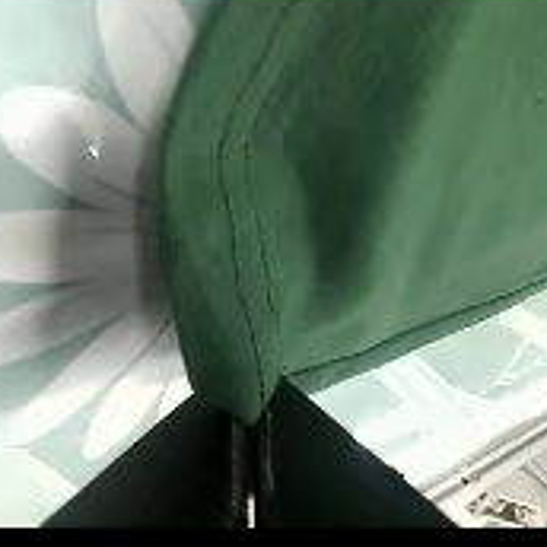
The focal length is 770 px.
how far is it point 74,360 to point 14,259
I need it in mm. Approximately 30 millimetres.
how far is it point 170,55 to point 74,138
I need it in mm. Approximately 18 millimetres.
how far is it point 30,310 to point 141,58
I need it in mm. Approximately 47 millimetres.
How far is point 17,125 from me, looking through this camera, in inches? That's 4.1 inches.
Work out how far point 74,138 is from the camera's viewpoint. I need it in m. Roughly 0.110 metres from the viewpoint.
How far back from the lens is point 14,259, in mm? 118 millimetres or so.
